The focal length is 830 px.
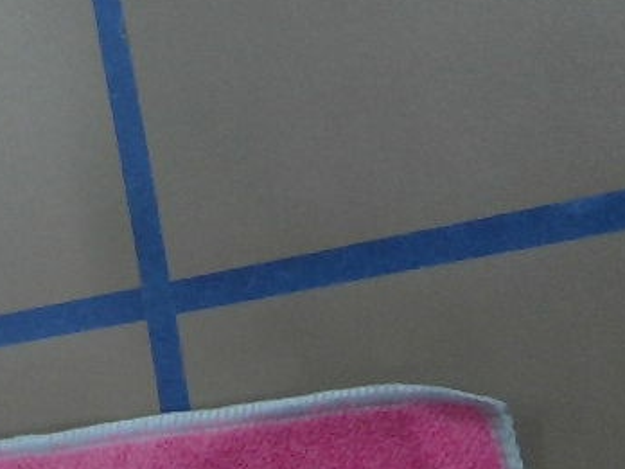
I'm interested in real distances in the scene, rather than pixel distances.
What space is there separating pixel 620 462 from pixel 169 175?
0.147m

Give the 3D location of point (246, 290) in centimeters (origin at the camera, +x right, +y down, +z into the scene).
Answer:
(-1.9, 1.6, 24.4)

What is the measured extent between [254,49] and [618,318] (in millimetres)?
126

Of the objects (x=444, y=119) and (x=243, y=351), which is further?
(x=243, y=351)

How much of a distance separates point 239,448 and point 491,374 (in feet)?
0.247

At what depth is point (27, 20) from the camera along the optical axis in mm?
271

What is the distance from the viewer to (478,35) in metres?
0.221

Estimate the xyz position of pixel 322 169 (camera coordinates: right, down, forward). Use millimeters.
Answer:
(3, -19, 236)

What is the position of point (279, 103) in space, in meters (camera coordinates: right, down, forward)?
(-0.010, -0.038, 0.241)

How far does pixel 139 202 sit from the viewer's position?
25.6 cm

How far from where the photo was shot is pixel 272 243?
24.2 centimetres

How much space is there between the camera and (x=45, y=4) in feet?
0.881

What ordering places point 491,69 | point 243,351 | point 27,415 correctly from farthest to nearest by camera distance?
point 27,415, point 243,351, point 491,69

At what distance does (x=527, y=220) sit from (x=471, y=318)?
30 millimetres

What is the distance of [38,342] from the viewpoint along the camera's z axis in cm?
26.9

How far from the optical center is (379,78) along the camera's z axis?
9.06 inches

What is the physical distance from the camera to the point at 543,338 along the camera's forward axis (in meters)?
0.217

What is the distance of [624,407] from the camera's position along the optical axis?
21.0 centimetres

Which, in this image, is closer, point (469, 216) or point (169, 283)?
point (469, 216)

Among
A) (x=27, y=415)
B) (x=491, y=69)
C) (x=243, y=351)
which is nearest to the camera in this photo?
(x=491, y=69)

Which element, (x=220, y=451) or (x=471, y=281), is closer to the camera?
(x=471, y=281)

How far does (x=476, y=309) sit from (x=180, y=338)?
3.49 inches
